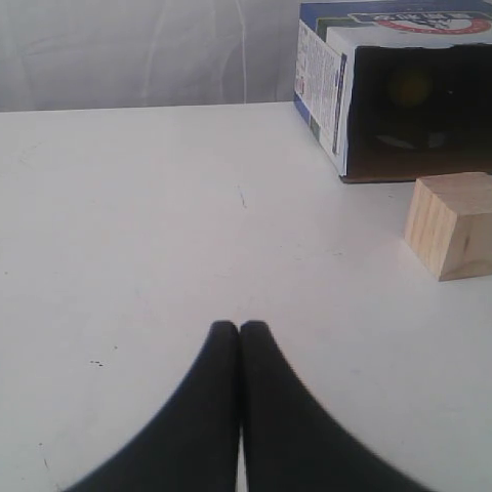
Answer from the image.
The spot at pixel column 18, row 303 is 0 cm above the work surface.
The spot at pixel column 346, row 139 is 5 cm above the work surface.
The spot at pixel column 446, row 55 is 13 cm above the work surface.
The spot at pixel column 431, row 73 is 11 cm above the work surface.
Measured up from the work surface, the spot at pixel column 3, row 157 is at 0 cm.
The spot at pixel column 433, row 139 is 4 cm above the work surface.
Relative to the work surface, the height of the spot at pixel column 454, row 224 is 5 cm.
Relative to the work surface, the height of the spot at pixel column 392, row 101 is 9 cm.
